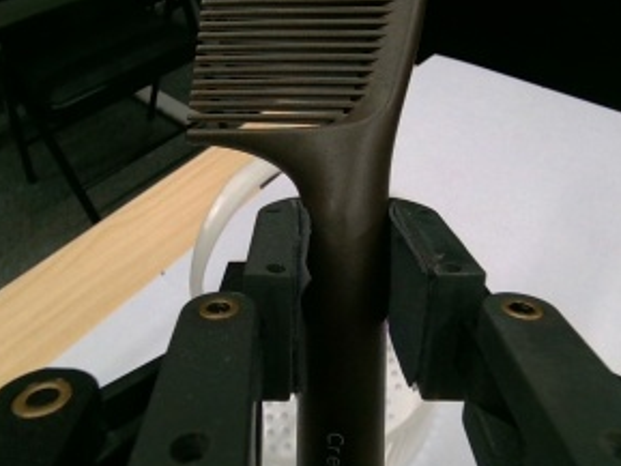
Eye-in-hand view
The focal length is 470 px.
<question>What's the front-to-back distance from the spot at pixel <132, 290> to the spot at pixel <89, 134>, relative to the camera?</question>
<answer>Approximately 1.184 m</answer>
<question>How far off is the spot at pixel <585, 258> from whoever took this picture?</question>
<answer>Approximately 0.329 m</answer>
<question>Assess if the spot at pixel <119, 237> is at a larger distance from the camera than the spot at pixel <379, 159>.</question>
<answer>Yes</answer>
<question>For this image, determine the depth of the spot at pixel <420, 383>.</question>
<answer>Approximately 0.084 m</answer>
